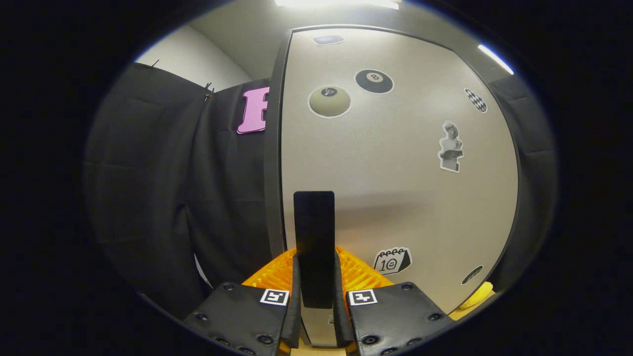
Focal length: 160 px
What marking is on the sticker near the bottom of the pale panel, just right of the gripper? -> It has the number 10 on it, drawn like a calendar page.
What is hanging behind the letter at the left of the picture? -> A dark curtain or cloth.
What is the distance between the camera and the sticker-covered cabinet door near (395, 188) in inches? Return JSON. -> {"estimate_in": 5.1}
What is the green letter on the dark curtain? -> The letter there is pink, not green.
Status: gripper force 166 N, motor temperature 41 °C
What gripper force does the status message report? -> The status message reports a gripper force of 166 N.
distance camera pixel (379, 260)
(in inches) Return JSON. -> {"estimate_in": 5.2}
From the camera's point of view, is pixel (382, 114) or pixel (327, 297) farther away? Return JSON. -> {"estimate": "pixel (382, 114)"}
